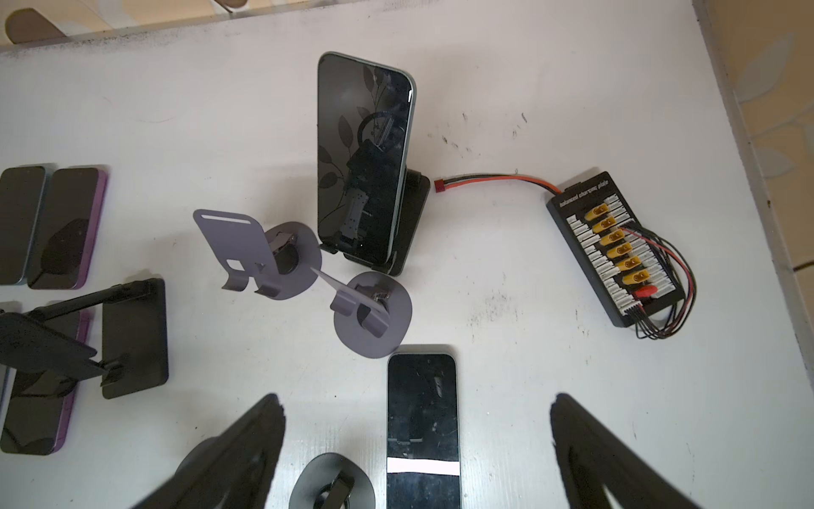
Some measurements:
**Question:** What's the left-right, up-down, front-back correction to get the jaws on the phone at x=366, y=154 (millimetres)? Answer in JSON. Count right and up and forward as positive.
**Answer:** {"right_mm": -37, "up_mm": 51, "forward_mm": 160}

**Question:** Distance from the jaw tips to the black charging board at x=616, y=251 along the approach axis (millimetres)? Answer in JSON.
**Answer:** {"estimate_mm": 194}

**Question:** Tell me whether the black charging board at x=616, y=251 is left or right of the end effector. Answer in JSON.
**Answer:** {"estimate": "right"}

